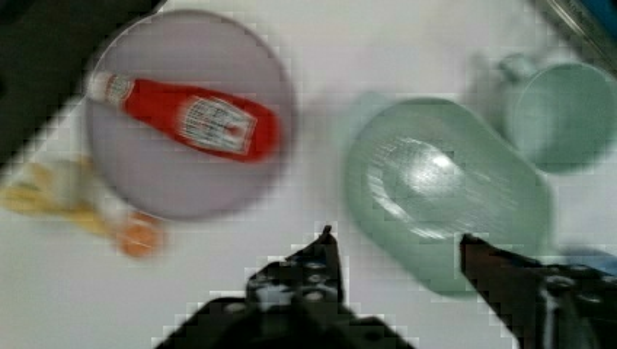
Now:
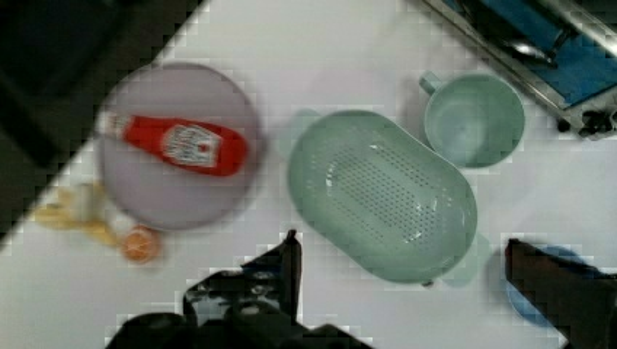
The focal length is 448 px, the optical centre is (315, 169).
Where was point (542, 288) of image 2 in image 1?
on the gripper
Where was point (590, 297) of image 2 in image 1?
on the gripper
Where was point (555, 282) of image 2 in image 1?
on the gripper
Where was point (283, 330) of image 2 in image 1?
on the gripper
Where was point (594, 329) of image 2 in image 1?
on the gripper
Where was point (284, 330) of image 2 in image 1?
on the gripper
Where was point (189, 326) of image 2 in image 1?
on the gripper
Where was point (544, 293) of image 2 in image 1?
on the gripper
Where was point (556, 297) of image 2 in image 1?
on the gripper
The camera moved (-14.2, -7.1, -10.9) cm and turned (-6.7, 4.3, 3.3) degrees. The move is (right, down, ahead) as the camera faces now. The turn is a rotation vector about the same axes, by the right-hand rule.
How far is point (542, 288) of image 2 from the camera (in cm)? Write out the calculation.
Match in image 1: it moves with the camera, so can't triangulate
Estimated depth ~ 14.9 cm
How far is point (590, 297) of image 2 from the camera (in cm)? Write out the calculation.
Match in image 1: it moves with the camera, so can't triangulate
Estimated depth ~ 12.3 cm
